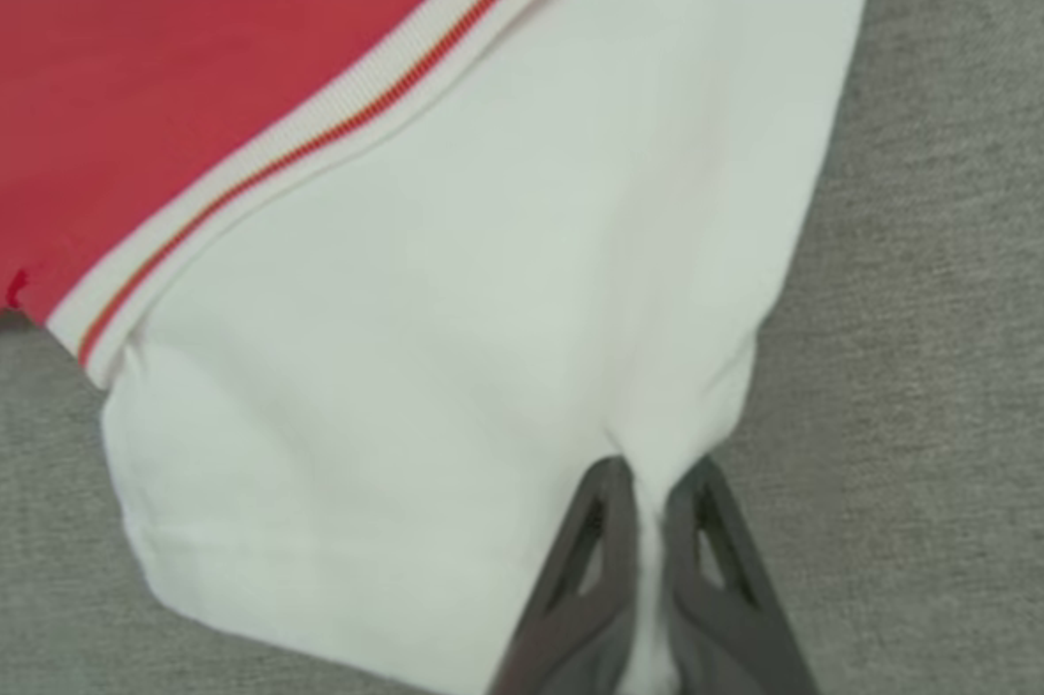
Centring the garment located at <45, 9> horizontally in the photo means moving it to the right.
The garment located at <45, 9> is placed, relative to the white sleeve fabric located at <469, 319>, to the left in this shot.
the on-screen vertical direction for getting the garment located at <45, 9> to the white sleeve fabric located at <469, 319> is down
